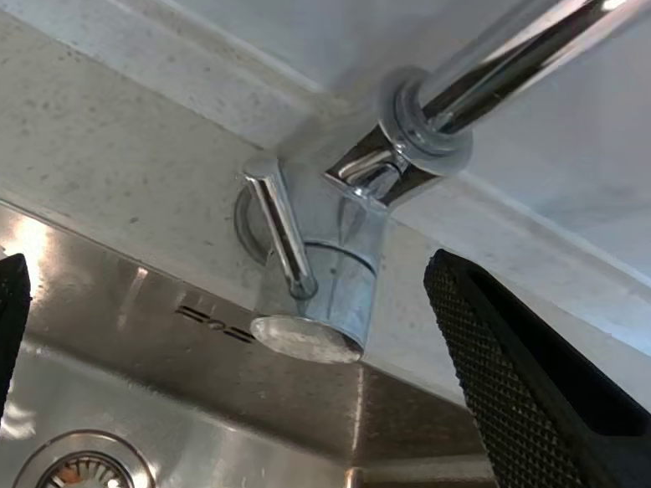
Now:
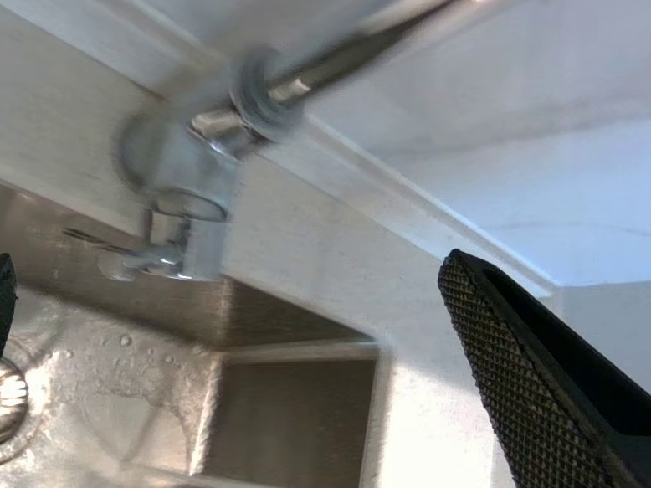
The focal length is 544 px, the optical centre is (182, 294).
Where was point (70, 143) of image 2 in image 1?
[185, 208]
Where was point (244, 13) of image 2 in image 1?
[381, 50]
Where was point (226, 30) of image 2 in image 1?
[359, 75]
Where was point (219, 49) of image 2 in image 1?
[351, 99]
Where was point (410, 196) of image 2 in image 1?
[600, 268]
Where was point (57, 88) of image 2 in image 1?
[173, 153]
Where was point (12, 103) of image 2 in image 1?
[125, 168]
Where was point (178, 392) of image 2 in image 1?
out of view
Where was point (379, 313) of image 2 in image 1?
hidden
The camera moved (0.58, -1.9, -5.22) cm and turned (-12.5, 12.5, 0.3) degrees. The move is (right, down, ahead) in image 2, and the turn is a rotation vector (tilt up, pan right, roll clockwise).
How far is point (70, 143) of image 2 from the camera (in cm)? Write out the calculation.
In image 1: (185, 208)
Lens distortion: small
With the camera's turn undone = (185, 208) rotated by (12.5, -12.5, -0.3) degrees = (60, 76)
Disparity in y = 76 - 143 = -67 px
Pixels from centre = 76 - 294 = -218 px
Depth = (focal length * move down - pixels from centre * move ahead) / disparity = (544 * (-1.9) - (-218) * (-5.22)) / (-67) = (-1033.6 - 1137.96) / (-67) = -2171.56 / (-67) = 32.4 cm
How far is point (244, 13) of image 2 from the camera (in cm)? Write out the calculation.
In image 1: (381, 50)
Lens distortion: small
With the camera's turn undone = (381, 50) rotated by (12.5, -12.5, -0.3) degrees = (269, -92)
Disparity in y = -92 - 13 = -105 px
Pixels from centre = -92 - 294 = -386 px
Depth = (focal length * move down - pixels from centre * move ahead) / disparity = (544 * (-1.9) - (-386) * (-5.22)) / (-105) = (-1033.6 - 2014.92) / (-105) = -3048.52 / (-105) = 29.0 cm
